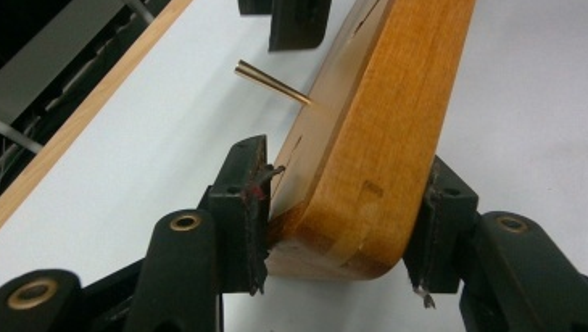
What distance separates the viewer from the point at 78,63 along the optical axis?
1.78 metres

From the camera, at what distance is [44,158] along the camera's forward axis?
36.2 centimetres

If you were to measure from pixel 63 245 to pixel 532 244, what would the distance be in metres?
0.28

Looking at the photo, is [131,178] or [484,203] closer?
[484,203]

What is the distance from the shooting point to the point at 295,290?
16.2 centimetres

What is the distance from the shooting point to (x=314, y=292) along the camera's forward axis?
158 millimetres

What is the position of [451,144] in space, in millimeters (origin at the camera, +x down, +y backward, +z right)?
(-11, -169, 77)

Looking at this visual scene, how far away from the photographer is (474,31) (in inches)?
7.84

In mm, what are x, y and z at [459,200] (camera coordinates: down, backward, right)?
(7, -73, 35)

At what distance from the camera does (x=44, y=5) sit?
1354mm

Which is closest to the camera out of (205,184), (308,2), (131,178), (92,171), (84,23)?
(308,2)

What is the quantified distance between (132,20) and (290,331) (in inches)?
78.17

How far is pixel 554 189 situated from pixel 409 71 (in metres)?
0.10

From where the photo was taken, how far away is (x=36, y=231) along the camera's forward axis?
10.56 inches

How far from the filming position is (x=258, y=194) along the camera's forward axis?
0.08m

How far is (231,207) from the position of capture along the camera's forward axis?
0.07 m

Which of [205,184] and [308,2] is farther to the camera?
[205,184]

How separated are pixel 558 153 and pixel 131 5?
1.88 metres

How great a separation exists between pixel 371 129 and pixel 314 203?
21 mm

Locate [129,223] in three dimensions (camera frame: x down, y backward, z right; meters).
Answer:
(0.038, -0.232, -0.108)

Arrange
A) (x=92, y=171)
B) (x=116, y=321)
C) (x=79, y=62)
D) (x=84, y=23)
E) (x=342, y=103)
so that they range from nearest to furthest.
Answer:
1. (x=116, y=321)
2. (x=342, y=103)
3. (x=92, y=171)
4. (x=84, y=23)
5. (x=79, y=62)

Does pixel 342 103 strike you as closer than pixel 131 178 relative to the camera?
Yes
